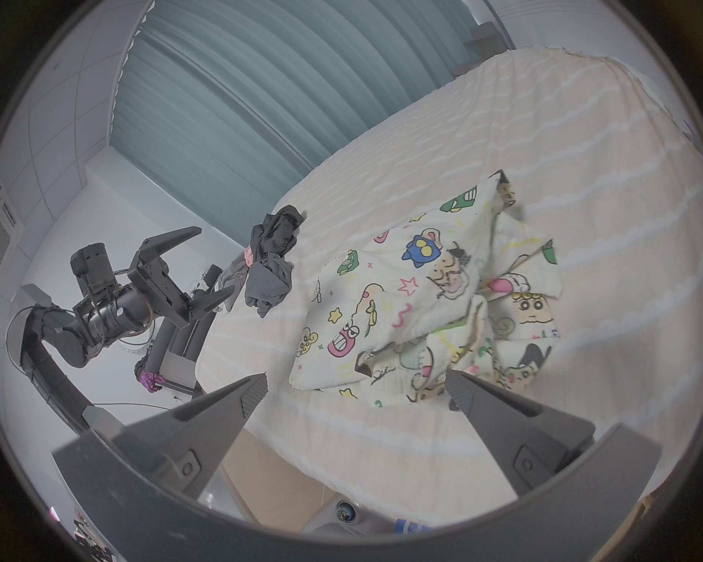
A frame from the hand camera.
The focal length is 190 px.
pixel (266, 330) depth (m)	0.434
pixel (204, 240) distance from viewpoint (m)	2.065
farther from viewpoint pixel (488, 269) vs pixel (307, 366)	pixel (307, 366)
closest to lens, pixel (241, 166) or pixel (502, 325)	pixel (502, 325)
distance from camera to pixel (390, 434) (m)	0.152
straight-line distance pixel (204, 240) to pixel (266, 330) (m)	2.447
